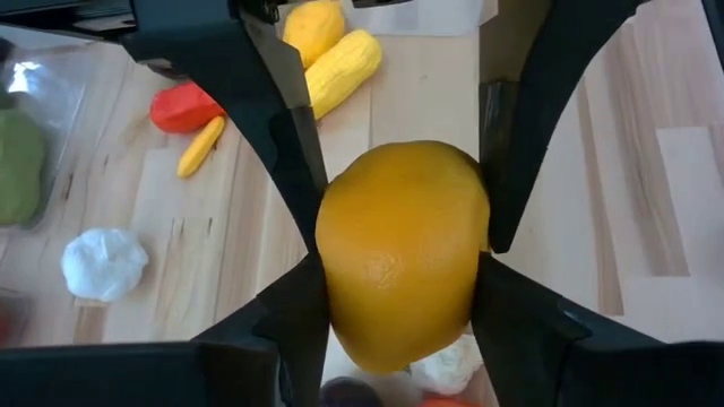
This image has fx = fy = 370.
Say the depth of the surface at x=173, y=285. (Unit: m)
Relative to the camera, the surface at x=173, y=285 sits at a depth of 0.307 m.
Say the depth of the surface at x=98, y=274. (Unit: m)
Relative to the camera, the surface at x=98, y=274 sits at a depth of 0.274 m.
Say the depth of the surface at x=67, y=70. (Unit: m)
Relative to the camera, the surface at x=67, y=70 sits at a depth of 0.411 m.
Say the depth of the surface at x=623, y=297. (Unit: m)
Relative to the camera, the surface at x=623, y=297 sits at a depth of 0.244 m.
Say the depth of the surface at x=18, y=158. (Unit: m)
Relative to the camera, the surface at x=18, y=158 sits at a depth of 0.338 m.
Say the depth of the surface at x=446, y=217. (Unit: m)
Relative to the camera, the surface at x=446, y=217 sits at a depth of 0.090 m.
